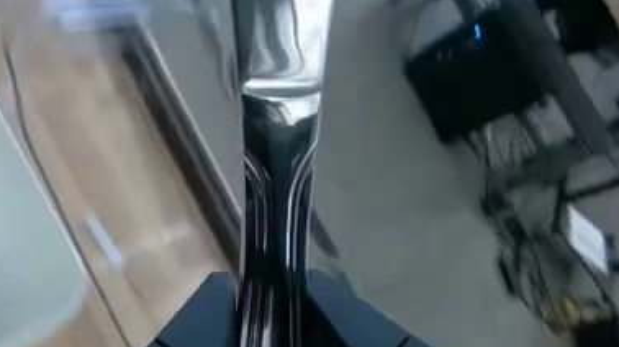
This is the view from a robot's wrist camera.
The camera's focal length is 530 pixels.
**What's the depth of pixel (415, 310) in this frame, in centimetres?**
Close to 203.0 cm.

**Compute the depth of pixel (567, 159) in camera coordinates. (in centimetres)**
Approximately 273.6 cm.

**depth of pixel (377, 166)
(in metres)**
Around 2.245 m.

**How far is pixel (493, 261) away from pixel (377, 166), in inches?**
It's about 31.0 in.

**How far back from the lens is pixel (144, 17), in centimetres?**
Approximately 47.2 cm.

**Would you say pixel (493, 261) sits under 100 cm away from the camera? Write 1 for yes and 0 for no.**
0

